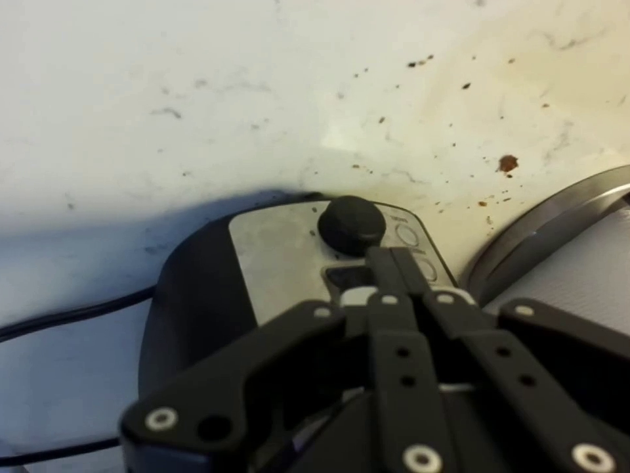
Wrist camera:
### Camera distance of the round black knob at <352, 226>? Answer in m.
Depth: 0.206 metres.

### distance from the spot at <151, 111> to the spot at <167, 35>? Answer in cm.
Best guess: 3.1 centimetres.

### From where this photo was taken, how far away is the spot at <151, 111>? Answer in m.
Close to 0.183 metres.

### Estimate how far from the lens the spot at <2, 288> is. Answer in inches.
The spot at <2, 288> sits about 9.0 inches away.

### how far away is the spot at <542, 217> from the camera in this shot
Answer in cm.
The camera is 31.4 centimetres from the spot at <542, 217>.

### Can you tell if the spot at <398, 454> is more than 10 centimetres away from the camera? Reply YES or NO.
NO

